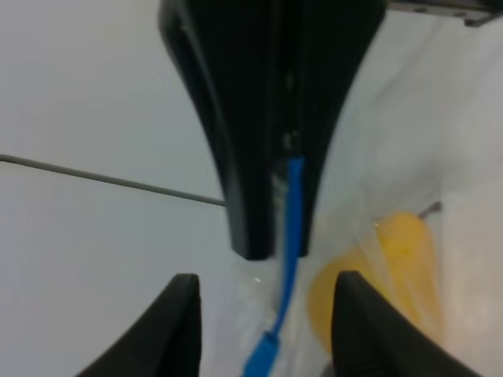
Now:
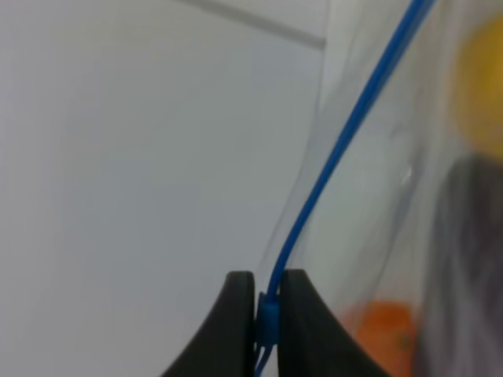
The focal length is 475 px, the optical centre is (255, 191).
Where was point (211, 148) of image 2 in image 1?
hidden
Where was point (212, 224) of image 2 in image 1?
out of view
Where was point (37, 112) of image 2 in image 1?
out of view
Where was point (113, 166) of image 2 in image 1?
[40, 364]
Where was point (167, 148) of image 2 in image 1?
[94, 340]
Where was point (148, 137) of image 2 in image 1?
[76, 331]
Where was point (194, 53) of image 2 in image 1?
[124, 248]
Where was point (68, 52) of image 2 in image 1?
[4, 258]
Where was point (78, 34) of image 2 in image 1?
[14, 240]
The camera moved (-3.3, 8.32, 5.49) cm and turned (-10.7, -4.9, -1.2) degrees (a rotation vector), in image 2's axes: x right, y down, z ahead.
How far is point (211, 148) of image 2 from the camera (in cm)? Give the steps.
Same point in image 1: hidden, so can't triangulate
Depth by eye ≈ 40.6 cm
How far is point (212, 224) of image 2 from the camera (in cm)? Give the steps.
Same point in image 1: out of view, so can't triangulate
Depth by eye ≈ 40.2 cm
